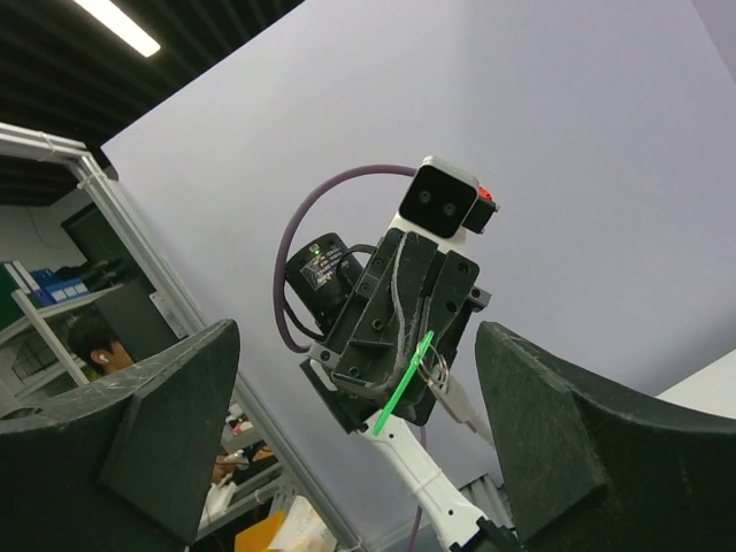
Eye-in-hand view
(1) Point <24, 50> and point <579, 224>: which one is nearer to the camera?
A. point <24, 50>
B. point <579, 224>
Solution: B
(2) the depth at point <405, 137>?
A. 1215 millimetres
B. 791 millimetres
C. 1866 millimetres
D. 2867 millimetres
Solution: B
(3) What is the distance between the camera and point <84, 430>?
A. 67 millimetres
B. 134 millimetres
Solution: A
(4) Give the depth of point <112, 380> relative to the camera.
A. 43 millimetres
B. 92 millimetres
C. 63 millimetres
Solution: B
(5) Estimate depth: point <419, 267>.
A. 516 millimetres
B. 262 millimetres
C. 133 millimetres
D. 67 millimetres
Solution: B
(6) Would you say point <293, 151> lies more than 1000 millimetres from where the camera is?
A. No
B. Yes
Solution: A
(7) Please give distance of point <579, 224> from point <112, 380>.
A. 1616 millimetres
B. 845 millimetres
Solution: B
